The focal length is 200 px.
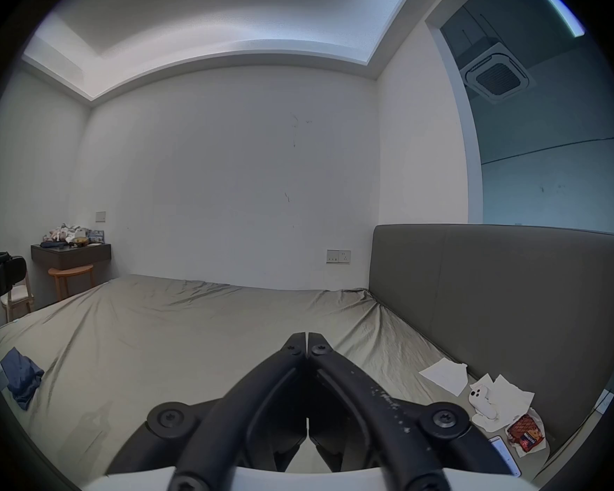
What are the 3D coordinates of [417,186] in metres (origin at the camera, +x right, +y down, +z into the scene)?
(0.596, -0.324, 0.936)

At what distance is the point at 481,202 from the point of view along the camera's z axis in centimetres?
60.0

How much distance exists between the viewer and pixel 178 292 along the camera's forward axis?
3.489 ft

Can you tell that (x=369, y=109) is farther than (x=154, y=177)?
Yes

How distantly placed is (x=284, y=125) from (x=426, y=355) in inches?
63.14

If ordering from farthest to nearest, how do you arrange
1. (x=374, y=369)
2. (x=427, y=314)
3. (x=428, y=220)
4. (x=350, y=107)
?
(x=350, y=107)
(x=428, y=220)
(x=427, y=314)
(x=374, y=369)

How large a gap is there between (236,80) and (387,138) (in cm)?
131.6

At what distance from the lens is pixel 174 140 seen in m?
1.211

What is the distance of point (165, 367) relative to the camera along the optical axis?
17.18 inches

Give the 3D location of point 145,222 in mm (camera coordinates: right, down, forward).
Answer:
(-1284, -187, 1243)

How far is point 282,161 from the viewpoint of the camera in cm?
132.0

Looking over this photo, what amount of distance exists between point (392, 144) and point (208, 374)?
5.199 feet

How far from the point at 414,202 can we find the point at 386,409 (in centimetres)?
111.7

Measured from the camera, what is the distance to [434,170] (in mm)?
789

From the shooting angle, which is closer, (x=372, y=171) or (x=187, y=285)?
(x=187, y=285)

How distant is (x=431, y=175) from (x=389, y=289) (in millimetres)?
672

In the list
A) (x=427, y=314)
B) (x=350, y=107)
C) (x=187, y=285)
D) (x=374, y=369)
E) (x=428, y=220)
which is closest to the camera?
(x=374, y=369)

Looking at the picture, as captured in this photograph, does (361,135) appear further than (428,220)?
Yes

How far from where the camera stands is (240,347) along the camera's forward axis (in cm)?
63.3

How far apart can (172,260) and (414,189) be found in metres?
1.702

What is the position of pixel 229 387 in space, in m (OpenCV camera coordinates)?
(-0.214, 0.389, 0.428)

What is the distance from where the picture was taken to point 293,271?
4.565ft

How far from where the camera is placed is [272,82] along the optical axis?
1.250 metres
